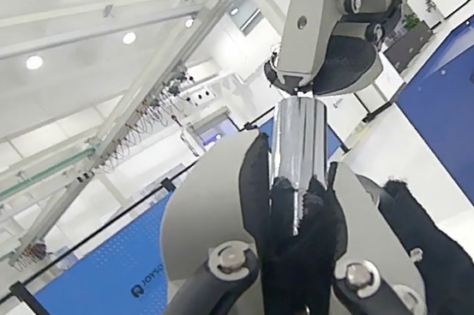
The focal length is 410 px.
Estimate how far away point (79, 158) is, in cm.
614.0
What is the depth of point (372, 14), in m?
0.220
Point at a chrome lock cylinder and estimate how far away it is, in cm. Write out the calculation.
Pixel: (298, 142)
Opposite edges: (274, 159), (327, 159)
Size in pixels = 327 - 274 = 53 px
True size: about 1.6 cm
Depth = focal length * true size / size in pixels = 410 * 1.6 / 53 = 12.4 cm
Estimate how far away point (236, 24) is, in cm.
685.6
